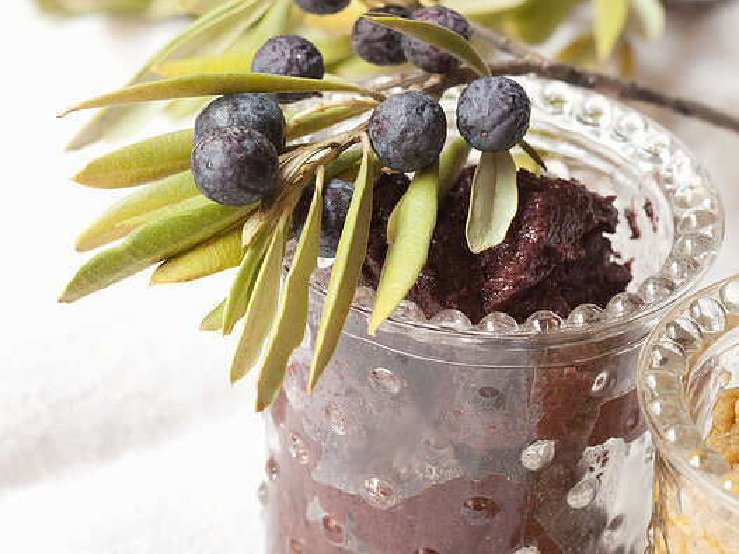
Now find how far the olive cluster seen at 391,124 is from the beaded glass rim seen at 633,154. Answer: Approx. 59 millimetres
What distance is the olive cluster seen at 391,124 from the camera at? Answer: Approx. 365 millimetres
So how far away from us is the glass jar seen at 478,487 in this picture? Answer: Approx. 376 millimetres
